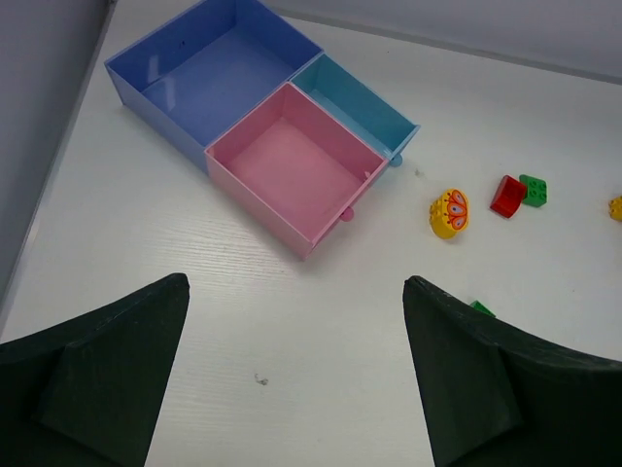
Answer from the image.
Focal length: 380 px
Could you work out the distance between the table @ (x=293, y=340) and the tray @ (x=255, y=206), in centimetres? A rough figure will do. 16 centimetres
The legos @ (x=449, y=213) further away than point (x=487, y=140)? no
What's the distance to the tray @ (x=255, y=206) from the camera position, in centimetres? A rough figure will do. 45 centimetres
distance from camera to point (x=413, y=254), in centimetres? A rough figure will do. 51 centimetres
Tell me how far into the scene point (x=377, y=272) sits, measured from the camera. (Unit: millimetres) 493 millimetres
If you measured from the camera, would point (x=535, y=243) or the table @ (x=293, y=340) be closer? the table @ (x=293, y=340)
